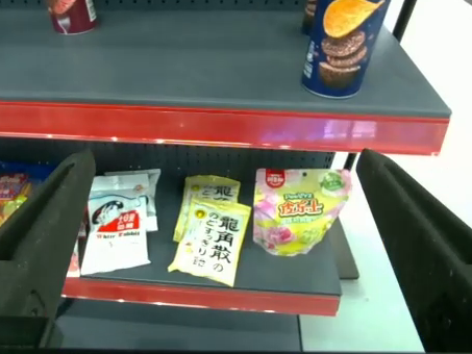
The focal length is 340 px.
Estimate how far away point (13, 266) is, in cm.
7.6
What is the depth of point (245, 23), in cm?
52.1
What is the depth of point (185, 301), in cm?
68.8
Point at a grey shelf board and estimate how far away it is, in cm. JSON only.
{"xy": [165, 58], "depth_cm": 43.3}
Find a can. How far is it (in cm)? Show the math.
Position in the image: (352, 5)
Opposite edges: (312, 31), (373, 44)
Size in the image = √((373 − 312)² + (44 − 31)²) = 62 px
Actual size ≈ 5.8 cm
Depth = focal length × actual size / size in the image = 340 × 5.8 / 62 = 31.8 cm
